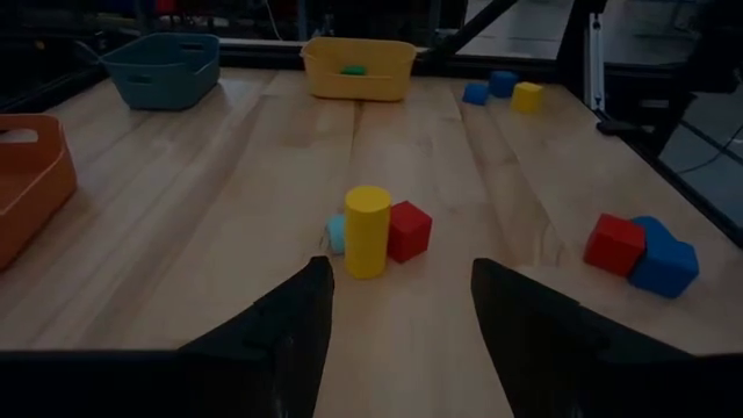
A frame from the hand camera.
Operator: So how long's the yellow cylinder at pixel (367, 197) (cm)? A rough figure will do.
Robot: Best guess, 6 cm.
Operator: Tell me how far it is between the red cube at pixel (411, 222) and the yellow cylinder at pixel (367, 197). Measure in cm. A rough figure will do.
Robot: approx 5 cm
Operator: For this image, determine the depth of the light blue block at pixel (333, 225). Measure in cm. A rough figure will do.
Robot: I'd say 28 cm.
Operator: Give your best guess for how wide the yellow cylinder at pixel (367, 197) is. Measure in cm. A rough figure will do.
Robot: It's about 3 cm across.
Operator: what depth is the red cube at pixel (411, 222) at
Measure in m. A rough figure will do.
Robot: I'd estimate 0.27 m.
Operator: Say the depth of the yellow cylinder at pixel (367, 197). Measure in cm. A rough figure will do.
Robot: About 24 cm from the camera.
